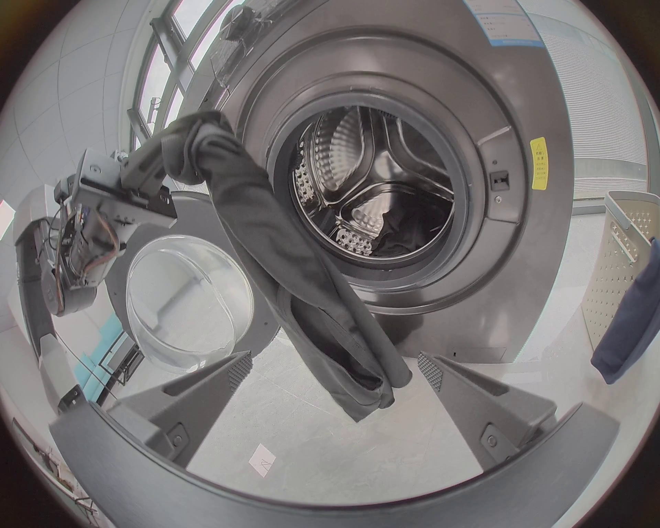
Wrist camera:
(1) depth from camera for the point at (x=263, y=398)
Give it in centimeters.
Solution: About 55.4 cm
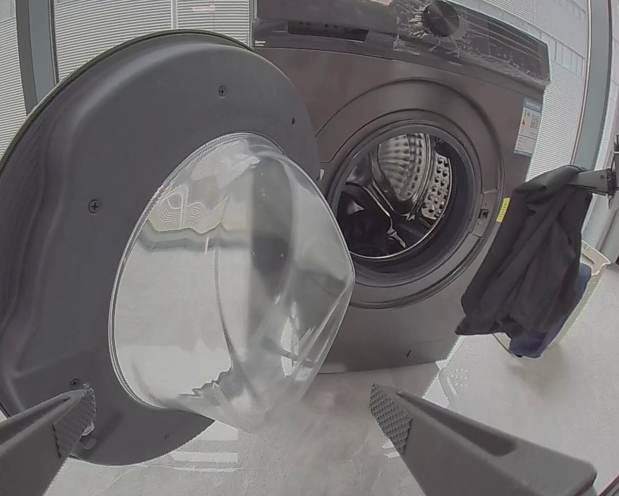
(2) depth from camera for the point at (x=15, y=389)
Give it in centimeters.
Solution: About 10.1 cm
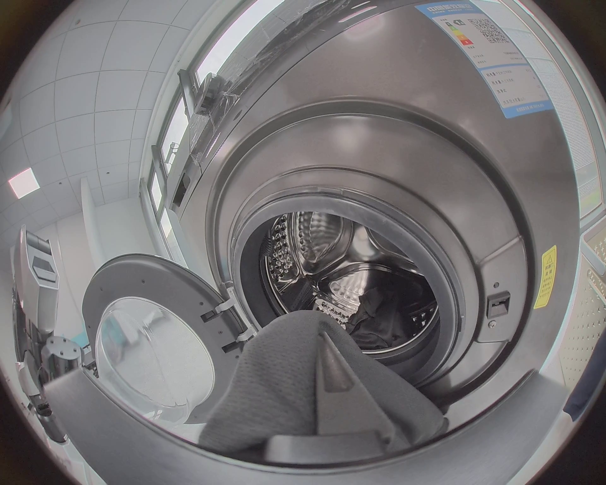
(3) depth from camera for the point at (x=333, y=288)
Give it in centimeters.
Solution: About 52.5 cm
